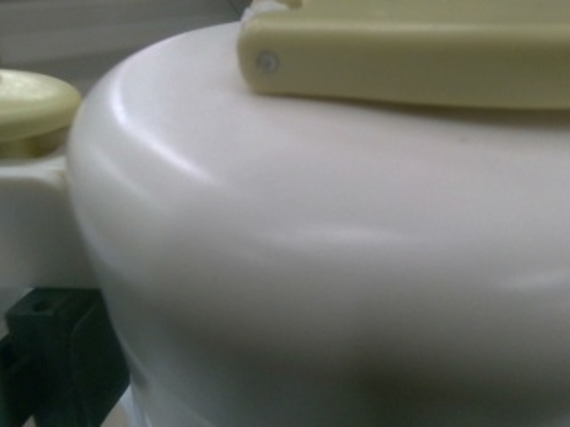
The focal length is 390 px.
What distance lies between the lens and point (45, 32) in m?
1.169

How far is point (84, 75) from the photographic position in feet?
4.195

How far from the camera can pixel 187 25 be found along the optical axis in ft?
4.521

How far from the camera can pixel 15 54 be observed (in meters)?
1.149

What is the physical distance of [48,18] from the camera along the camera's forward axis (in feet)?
3.805

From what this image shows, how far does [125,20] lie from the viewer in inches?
50.01

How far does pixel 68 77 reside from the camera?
1254 mm

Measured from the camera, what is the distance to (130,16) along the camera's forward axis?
4.181 ft
